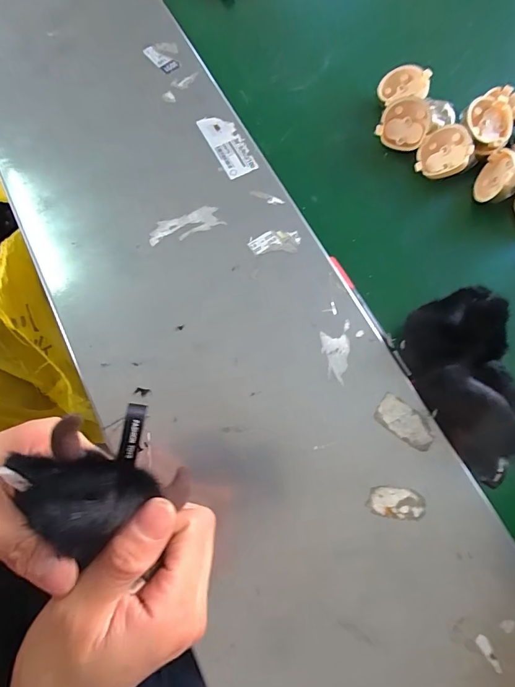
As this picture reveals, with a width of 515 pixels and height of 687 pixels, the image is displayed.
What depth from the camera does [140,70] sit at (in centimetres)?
41.6

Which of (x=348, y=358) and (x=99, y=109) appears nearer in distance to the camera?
(x=348, y=358)

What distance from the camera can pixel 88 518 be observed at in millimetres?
177

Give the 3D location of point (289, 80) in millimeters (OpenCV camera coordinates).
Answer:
(36, -300, 446)

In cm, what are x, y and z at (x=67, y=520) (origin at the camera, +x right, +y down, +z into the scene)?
(-8.5, 7.9, 17.6)

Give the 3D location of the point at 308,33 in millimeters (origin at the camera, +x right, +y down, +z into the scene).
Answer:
(61, -368, 465)

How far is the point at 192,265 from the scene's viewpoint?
1.167 ft

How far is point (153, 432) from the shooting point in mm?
312

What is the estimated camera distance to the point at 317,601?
0.278 m

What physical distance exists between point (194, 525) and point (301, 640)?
141mm

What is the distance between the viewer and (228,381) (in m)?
0.326

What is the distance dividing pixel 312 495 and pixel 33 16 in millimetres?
590

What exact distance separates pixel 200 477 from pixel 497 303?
274mm

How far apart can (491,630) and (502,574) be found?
3.8 centimetres

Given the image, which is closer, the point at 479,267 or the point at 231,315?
the point at 231,315

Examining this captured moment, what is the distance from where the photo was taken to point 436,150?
400 millimetres

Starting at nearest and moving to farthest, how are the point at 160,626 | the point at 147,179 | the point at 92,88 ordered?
the point at 160,626 < the point at 147,179 < the point at 92,88

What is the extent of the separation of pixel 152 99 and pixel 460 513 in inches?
18.67

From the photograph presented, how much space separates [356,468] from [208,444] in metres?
0.118

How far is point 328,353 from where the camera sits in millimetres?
332

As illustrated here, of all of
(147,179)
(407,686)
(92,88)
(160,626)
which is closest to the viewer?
(160,626)

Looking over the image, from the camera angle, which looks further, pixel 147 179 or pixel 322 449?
pixel 147 179

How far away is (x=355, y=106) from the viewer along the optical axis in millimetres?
437
